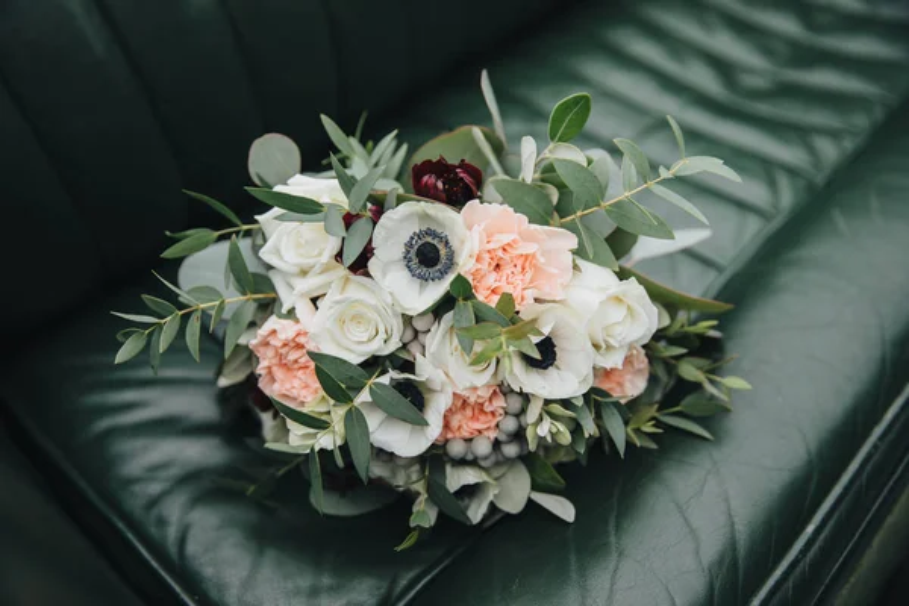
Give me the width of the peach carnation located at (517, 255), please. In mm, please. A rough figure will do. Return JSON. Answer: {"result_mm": 76}
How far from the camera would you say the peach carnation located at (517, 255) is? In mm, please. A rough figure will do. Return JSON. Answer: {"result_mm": 772}
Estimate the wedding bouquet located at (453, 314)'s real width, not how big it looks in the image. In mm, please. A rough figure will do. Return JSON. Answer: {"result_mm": 379}
